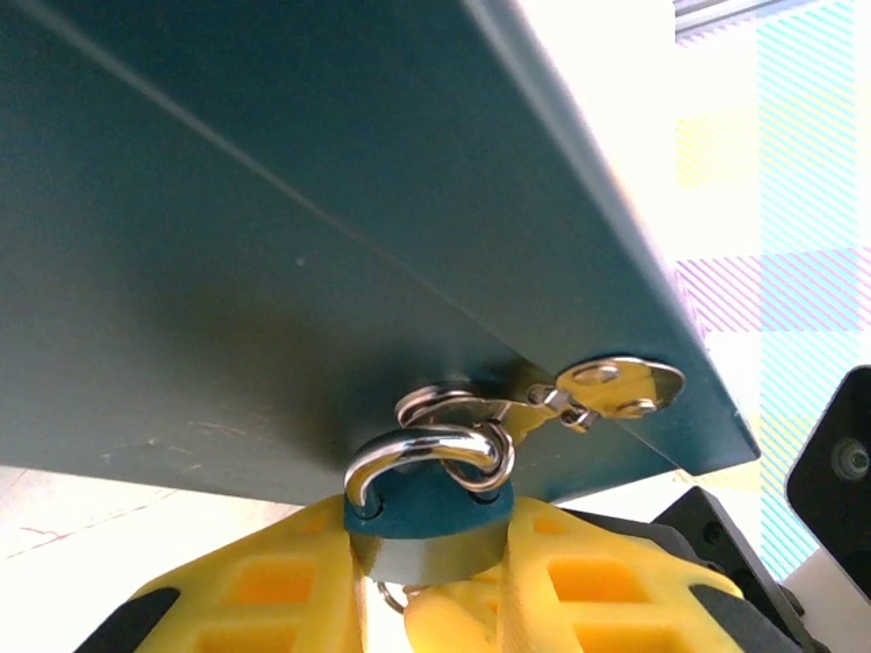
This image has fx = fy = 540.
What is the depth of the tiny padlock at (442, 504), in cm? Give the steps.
Physical span ~ 2.4 cm
Edge pixels: (346, 504), (513, 504)
Span in pixels = 513 - 346 = 167 px
Depth = focal length * physical span / span in pixels = 540 * 2.4 / 167 = 7.8 cm
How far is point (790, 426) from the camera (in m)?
0.567
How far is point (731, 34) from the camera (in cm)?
62.9
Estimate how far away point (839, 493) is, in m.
0.119
